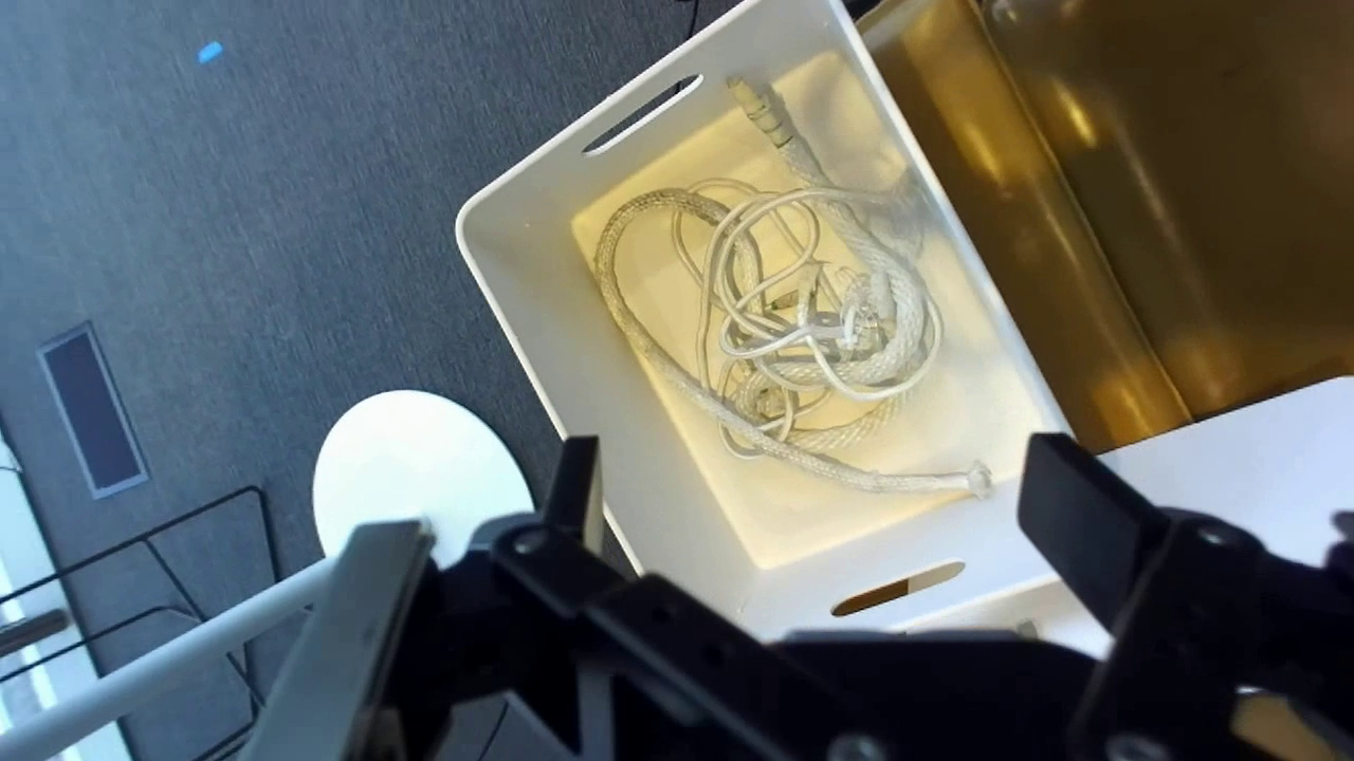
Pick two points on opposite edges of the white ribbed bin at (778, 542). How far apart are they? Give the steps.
Physical span ≈ 37.6 cm
Edges: (628, 84), (916, 617)
Span in pixels = √((916 − 628)² + (617 − 84)²) = 606 px
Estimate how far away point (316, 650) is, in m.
0.09
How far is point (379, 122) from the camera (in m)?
1.63
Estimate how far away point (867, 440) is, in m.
0.63
